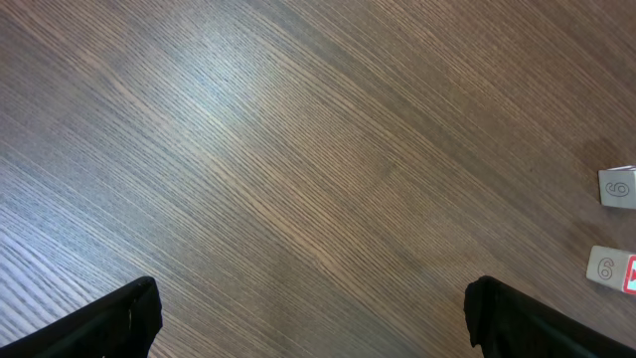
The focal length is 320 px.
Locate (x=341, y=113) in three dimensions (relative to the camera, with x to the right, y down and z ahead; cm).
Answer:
(1.6, -5.1, 24.8)

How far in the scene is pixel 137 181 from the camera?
0.23 meters

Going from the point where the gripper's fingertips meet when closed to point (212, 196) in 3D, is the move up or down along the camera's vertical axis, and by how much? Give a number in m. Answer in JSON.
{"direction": "up", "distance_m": 0.021}

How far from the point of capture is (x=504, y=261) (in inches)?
10.43

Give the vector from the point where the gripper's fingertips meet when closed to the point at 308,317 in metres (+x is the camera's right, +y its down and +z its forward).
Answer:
(-0.008, 0.073, 0.155)

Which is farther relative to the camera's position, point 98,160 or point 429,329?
point 429,329

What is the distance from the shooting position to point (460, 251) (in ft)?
0.86

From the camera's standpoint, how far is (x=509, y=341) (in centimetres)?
7.9

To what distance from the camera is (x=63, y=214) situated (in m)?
0.23

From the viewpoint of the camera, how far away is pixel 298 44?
24.4cm

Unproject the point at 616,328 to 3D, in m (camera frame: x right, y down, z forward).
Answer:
(0.256, 0.128, 0.277)

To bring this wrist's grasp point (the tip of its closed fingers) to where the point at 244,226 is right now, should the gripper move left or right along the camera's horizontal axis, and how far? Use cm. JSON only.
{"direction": "left", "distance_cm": 5.6}

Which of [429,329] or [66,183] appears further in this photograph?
[429,329]

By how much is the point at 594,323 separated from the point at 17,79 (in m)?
0.49

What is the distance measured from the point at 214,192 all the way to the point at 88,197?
89 millimetres

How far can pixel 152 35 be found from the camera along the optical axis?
0.23m

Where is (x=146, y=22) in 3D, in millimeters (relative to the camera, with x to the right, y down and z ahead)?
(-126, -115, 233)

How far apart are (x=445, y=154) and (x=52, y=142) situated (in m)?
0.29

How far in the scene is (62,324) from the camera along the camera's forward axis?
0.06 m

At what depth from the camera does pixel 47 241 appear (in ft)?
0.75

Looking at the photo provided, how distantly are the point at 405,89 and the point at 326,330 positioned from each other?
0.654 ft

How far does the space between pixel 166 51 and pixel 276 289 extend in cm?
19.6

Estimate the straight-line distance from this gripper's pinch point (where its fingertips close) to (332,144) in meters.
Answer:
0.17

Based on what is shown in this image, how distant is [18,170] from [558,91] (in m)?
0.42
